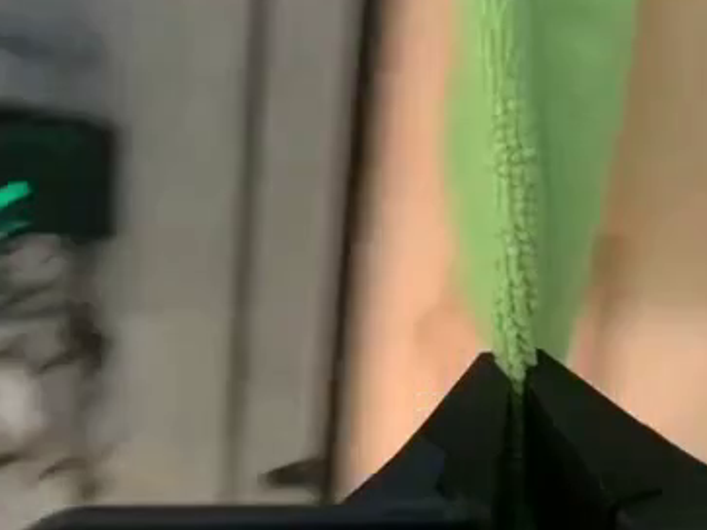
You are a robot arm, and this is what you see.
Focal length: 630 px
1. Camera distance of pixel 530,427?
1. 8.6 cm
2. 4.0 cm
1
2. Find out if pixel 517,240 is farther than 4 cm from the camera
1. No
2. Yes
2
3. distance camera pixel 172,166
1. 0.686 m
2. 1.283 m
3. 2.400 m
3
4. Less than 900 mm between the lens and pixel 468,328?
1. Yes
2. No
1
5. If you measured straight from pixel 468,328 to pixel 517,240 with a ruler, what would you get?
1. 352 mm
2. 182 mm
1
